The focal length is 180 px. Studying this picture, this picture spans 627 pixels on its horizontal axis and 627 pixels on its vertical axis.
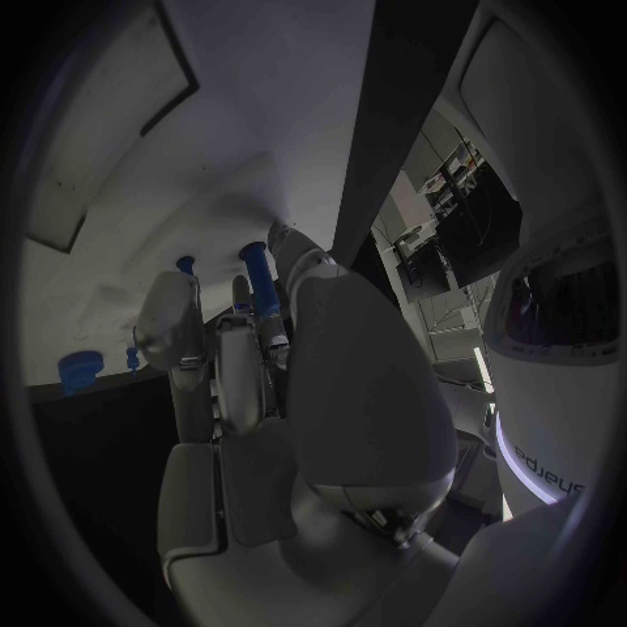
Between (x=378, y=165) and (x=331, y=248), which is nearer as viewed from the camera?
(x=378, y=165)

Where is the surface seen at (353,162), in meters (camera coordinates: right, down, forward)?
(0.031, -0.086, 0.106)

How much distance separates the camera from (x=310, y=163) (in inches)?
3.59

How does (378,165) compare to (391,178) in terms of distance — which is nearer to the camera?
(378,165)

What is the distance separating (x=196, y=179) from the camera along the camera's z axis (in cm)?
6.2

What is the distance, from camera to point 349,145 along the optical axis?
0.295 ft

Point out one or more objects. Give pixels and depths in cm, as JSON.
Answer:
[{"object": "blue peg", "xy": [259, 280], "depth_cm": 11.9}]

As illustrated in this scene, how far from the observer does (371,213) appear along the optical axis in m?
0.20

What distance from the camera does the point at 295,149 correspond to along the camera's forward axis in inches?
3.06

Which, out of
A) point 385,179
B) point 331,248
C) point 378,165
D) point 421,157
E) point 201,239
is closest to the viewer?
point 201,239

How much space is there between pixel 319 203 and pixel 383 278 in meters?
1.45

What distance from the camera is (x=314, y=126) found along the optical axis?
69 mm

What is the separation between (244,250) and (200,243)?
0.118 ft

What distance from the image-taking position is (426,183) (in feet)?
2.32

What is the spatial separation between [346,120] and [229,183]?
0.07 m

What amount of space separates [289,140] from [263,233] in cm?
6.1

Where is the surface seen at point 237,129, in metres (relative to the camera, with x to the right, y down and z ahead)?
(-0.030, -0.060, 0.054)

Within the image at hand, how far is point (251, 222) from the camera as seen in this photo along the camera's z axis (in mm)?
104
